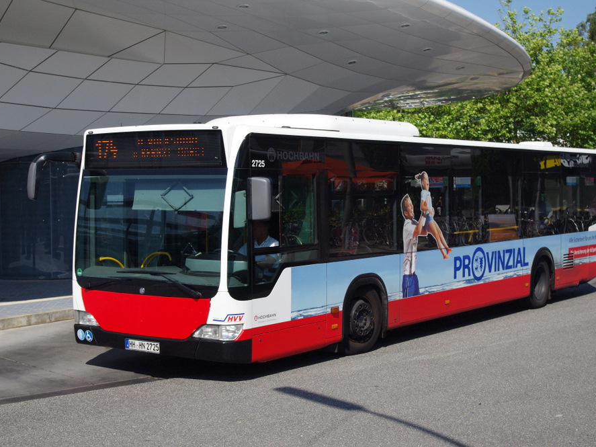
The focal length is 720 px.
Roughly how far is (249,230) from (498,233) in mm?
5819

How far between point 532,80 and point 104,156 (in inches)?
1387

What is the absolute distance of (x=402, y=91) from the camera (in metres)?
21.0

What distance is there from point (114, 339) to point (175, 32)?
27.7 ft

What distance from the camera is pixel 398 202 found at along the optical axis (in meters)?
9.77

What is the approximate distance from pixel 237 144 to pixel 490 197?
5618 millimetres

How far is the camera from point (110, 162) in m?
8.26

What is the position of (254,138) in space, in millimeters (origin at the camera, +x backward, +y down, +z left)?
(-7719, -910, 469)

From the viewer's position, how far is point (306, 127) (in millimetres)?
8984

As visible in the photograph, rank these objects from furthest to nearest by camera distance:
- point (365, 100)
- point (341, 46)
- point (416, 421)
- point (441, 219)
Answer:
point (365, 100)
point (341, 46)
point (441, 219)
point (416, 421)

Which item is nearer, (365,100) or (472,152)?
(472,152)

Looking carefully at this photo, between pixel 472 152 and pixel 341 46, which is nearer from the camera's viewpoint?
pixel 472 152

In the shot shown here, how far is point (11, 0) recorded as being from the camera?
1226cm

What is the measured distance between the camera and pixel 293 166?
820 centimetres

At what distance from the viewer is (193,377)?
26.9 ft

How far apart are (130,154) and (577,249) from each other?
993 centimetres

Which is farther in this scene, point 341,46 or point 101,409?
point 341,46

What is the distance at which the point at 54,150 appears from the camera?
58.8 ft

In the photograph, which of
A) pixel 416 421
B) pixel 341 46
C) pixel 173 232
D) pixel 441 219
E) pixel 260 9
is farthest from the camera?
pixel 341 46

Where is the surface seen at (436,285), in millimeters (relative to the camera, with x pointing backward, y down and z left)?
(-10476, 904, -2024)

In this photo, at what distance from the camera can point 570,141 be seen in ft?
142

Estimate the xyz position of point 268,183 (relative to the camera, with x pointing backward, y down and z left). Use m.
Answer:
(-7.42, -0.41, 0.31)

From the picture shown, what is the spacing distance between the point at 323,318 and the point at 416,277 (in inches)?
82.4
